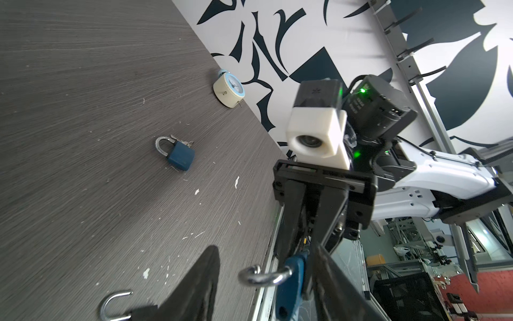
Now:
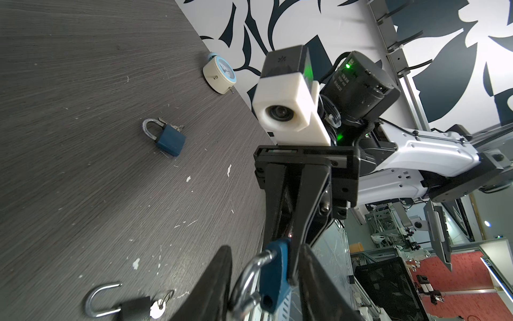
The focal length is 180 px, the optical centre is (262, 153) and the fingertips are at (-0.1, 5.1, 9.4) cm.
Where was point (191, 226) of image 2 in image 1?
[198, 237]
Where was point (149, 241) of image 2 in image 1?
[158, 252]
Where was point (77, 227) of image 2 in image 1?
[96, 238]
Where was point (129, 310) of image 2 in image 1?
[138, 317]
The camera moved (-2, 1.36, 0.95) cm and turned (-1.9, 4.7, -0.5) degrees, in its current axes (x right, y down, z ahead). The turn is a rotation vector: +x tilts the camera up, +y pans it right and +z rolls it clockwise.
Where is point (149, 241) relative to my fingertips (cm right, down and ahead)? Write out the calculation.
Same point in image 1: (158, 252)
Lens distortion: small
Corrected for the turn = (158, 252) rotated by (1.9, -4.7, 0.5) degrees = (139, 248)
Shift in x = 139 − 149 = -10 px
Pixels from centre = 139 − 262 = -123 px
Depth = (focal length × move right − pixels from centre × move ahead) / shift = (180 × (-2) − (-123) × 0.95) / (-10) = (-360 − (-116.85)) / (-10) = -243.15 / (-10) = 24.3 cm
Right of the camera ≈ -15.5 cm
Down from the camera ≈ 11.1 cm
Offset = (right, down, depth) − fingertips = (-15.5, 11.1, 24.3) − (-0.1, 5.1, 9.4) = (-15.4, 6.0, 14.9) cm
Would the fingertips close on that exact spot? no
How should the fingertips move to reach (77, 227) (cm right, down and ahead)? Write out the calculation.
Same point in image 1: (96, 238)
Lens distortion: small
Corrected for the turn = (96, 238) rotated by (1.9, -4.7, 0.5) degrees = (69, 236)
Shift in y = 236 − 227 = 9 px, too small to triangulate
Depth by eye ≈ 19.4 cm
Right of the camera ≈ -20.1 cm
Down from the camera ≈ 7.5 cm
Offset = (right, down, depth) − fingertips = (-20.1, 7.5, 19.4) − (-0.1, 5.1, 9.4) = (-20.0, 2.4, 10.0) cm
Would the fingertips close on that exact spot? no
